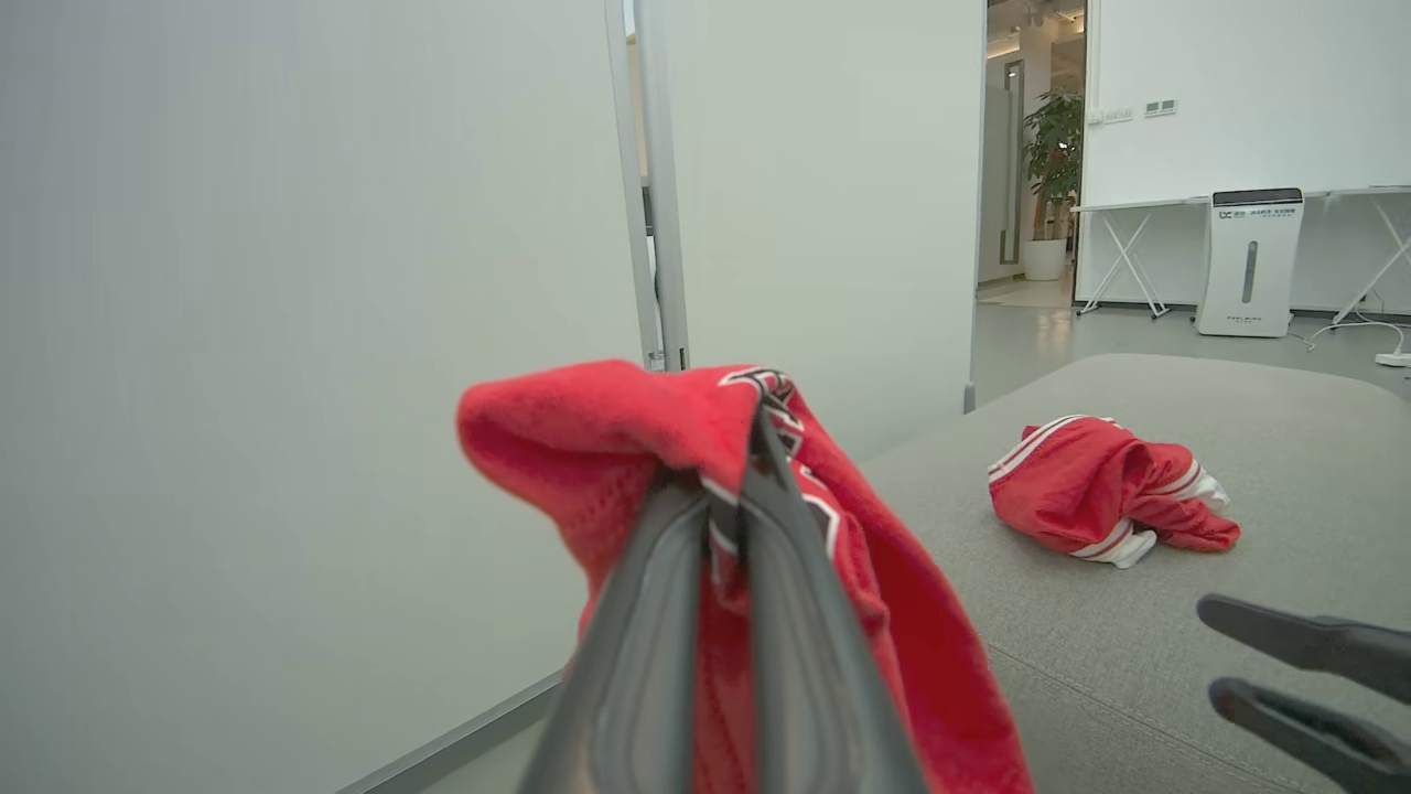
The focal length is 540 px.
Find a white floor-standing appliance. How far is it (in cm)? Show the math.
Location: (1251, 259)
Endpoints: (1240, 335), (1259, 190)
Apparent size = √((1259 - 1240)² + (335 - 190)²) = 146 px
True size ≈ 65.0 cm
Distance = focal length × true size / apparent size = 540 × 65.0 / 146 = 240.4 cm
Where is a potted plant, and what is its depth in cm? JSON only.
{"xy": [1057, 132], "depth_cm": 399.7}
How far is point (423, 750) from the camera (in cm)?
64.4
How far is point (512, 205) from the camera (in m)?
0.62
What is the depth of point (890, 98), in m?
1.00
